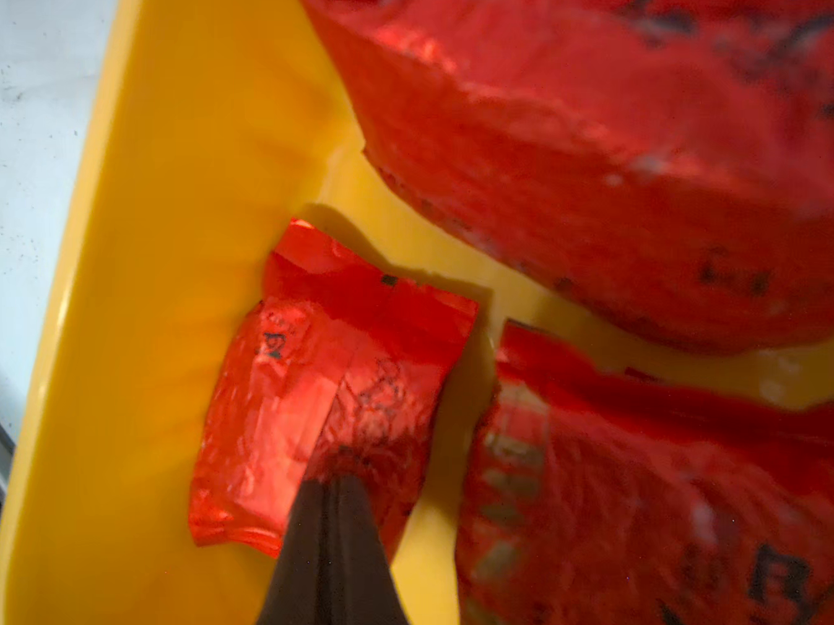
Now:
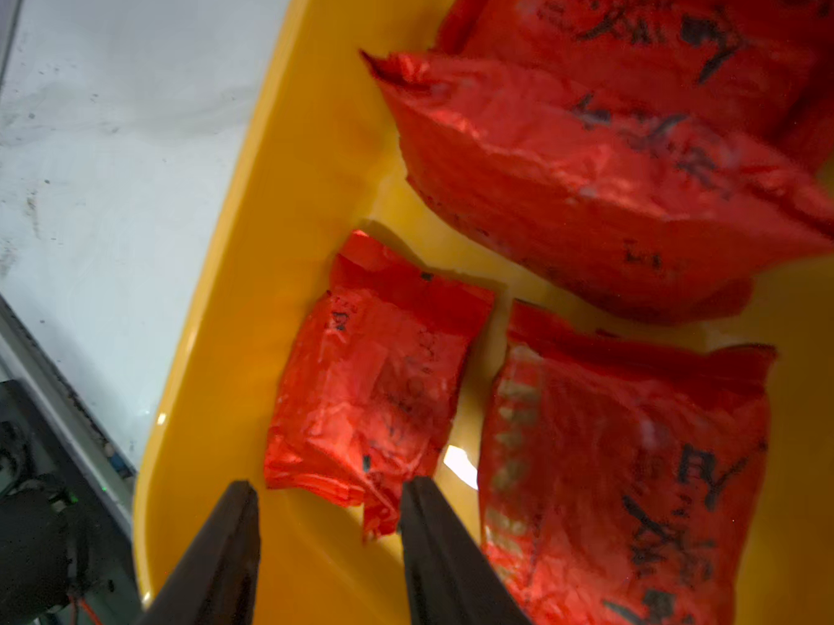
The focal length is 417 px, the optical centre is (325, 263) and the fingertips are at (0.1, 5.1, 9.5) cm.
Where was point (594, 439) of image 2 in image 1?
[622, 525]
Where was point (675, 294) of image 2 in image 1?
[769, 329]
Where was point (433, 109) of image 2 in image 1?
[380, 26]
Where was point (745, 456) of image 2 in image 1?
out of view
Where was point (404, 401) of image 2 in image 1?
[360, 452]
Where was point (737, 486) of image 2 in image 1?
out of view
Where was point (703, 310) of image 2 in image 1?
[789, 341]
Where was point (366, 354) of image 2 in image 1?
[308, 391]
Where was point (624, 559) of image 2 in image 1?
out of view
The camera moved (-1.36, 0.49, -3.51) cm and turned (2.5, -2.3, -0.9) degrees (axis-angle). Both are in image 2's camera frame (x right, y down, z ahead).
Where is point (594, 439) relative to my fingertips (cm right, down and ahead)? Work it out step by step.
Same point in image 1: (622, 525)
Lens distortion: small
Corrected for the turn = (622, 525) rotated by (-2.5, 2.3, 0.9) degrees = (653, 565)
Disparity in y = 565 - 439 = 126 px
Pixels from centre = 565 - 263 = 302 px
Depth = (focal length * move down - pixels from centre * move ahead) / disparity = (417 * 0.49 - 302 * (-3.51)) / 126 = (204.33 - (-1060.02)) / 126 = 1264.35 / 126 = 10.0 cm
Right of the camera: about 6.5 cm
Down from the camera: about 3.9 cm
Offset = (right, down, depth) - fingertips = (6.5, 3.9, 10.0) - (0.1, 5.1, 9.5) = (6.4, -1.2, 0.5) cm
Would the fingertips close on that exact spot? no
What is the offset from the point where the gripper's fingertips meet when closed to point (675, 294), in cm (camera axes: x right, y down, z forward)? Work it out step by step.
Same point in image 1: (769, 329)
Lens distortion: small
Corrected for the turn = (769, 329) rotated by (-2.5, 2.3, 0.9) degrees = (809, 359)
Disparity in x = 809 - 675 = 134 px
Pixels from centre = 809 - 325 = 484 px
Depth = (focal length * move right - pixels from centre * move ahead) / disparity = (417 * (-1.36) - 484 * (-3.51)) / 134 = (-567.12 - (-1698.84)) / 134 = 1131.72 / 134 = 8.4 cm
Right of the camera = (x - centre x) * depth / focal length = (675 - 325) * 8.4 / 417 = 7.1 cm
Down from the camera = (y - centre y) * depth / focal length = (294 - 263) * 8.4 / 417 = 0.6 cm
Offset = (right, down, depth) - fingertips = (7.1, 0.6, 8.4) - (0.1, 5.1, 9.5) = (7.0, -4.5, -1.1) cm
Would the fingertips close on that exact spot? no
